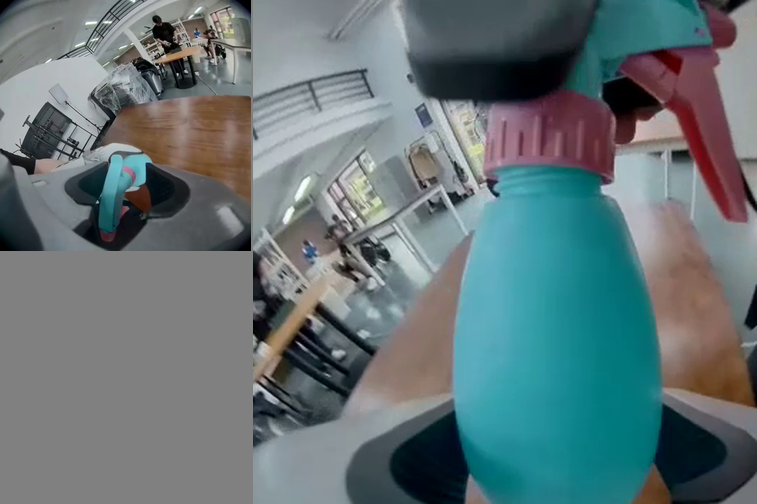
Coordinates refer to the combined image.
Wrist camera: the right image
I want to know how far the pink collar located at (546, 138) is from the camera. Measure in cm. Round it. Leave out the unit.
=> 7
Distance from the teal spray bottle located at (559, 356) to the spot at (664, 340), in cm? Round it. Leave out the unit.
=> 21
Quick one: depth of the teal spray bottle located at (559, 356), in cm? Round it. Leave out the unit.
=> 6
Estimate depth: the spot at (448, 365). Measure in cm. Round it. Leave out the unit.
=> 29
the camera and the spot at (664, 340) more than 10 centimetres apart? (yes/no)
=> yes
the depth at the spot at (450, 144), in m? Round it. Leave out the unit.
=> 4.32
